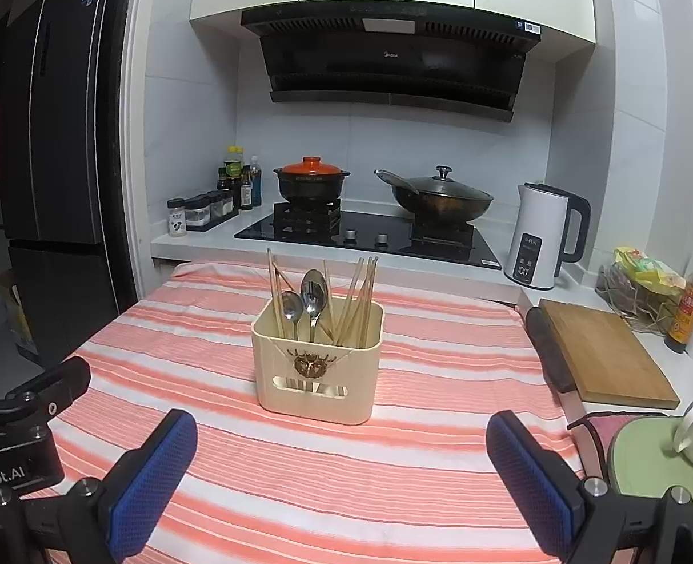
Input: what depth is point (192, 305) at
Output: The depth is 705 millimetres.
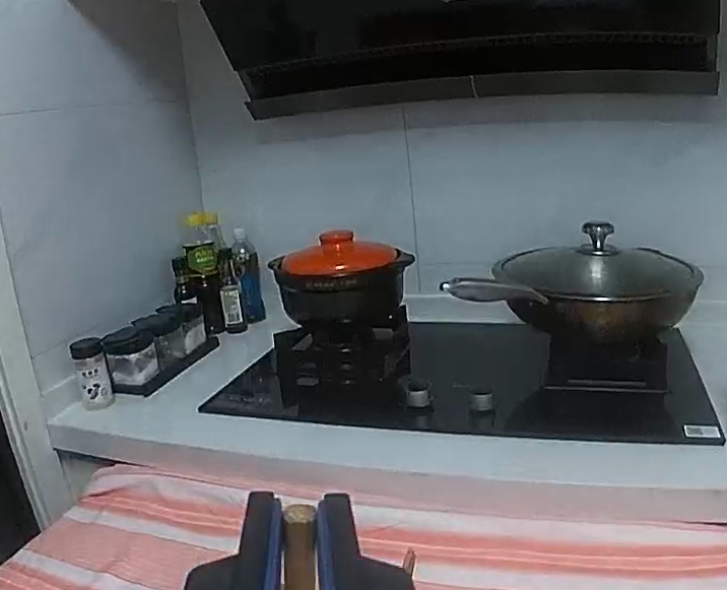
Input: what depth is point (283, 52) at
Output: The depth is 1058 millimetres.
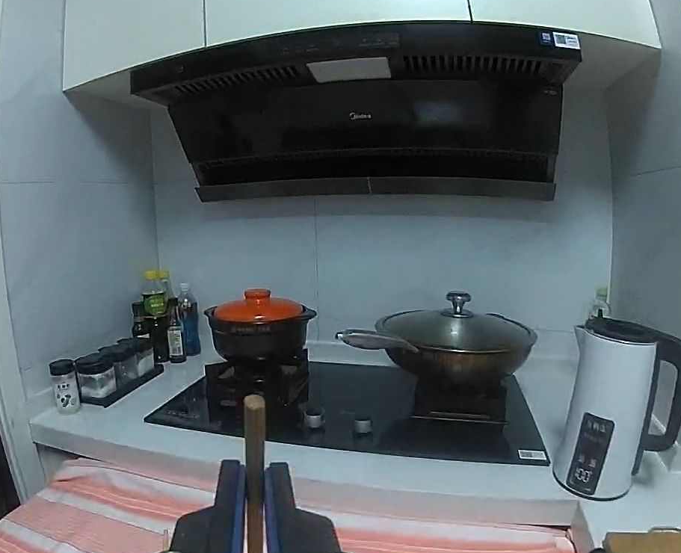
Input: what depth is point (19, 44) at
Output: The depth is 712 millimetres.
